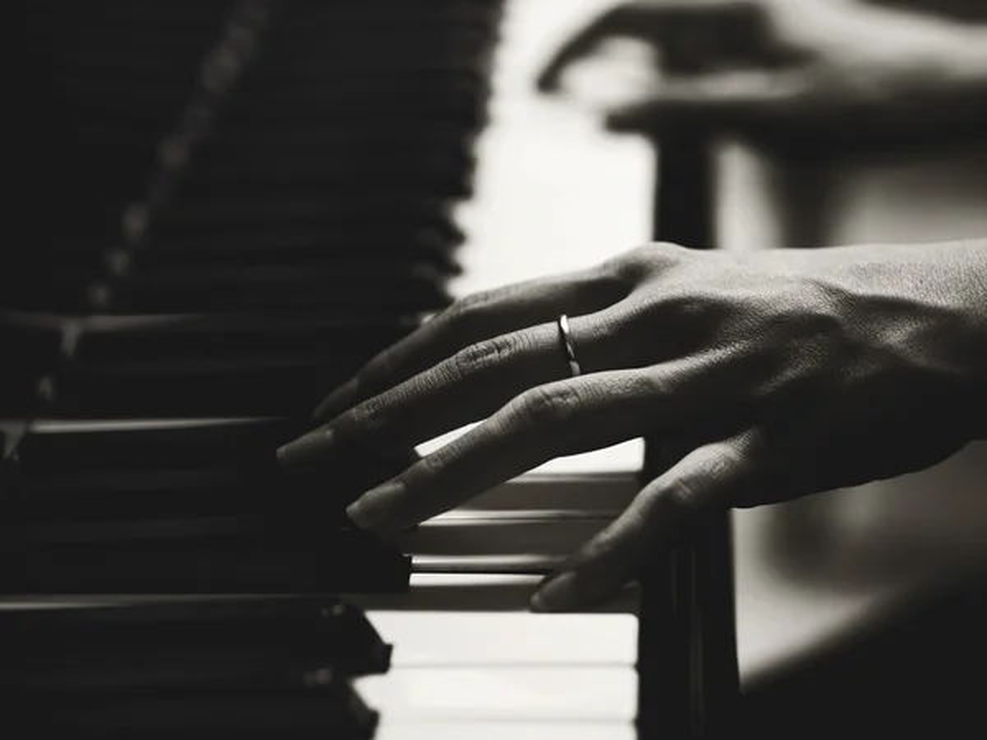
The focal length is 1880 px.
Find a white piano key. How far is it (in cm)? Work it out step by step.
Pixel: (477, 592)
Opposite edges: (352, 596), (635, 596)
Apparent size = 635 - 352 = 283 px
Actual size ≈ 6.3 cm
Distance from the camera = focal length * actual size / apparent size = 1880 * 6.3 / 283 = 41.9 cm
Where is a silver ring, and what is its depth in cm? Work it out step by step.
Pixel: (568, 346)
Opposite edges: (561, 316), (576, 375)
Apparent size = sqrt((576 - 561)^2 + (375 - 316)^2) = 61 px
Actual size ≈ 1.5 cm
Distance from the camera = focal length * actual size / apparent size = 1880 * 1.5 / 61 = 46.2 cm
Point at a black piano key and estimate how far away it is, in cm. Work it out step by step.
Pixel: (188, 642)
Opposite edges: (7, 648), (389, 645)
Apparent size = sqrt((389 - 7)^2 + (648 - 645)^2) = 382 px
Actual size ≈ 8.0 cm
Distance from the camera = focal length * actual size / apparent size = 1880 * 8.0 / 382 = 39.4 cm
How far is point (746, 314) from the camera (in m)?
0.441
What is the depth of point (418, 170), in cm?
57.4
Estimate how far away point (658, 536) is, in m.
0.411
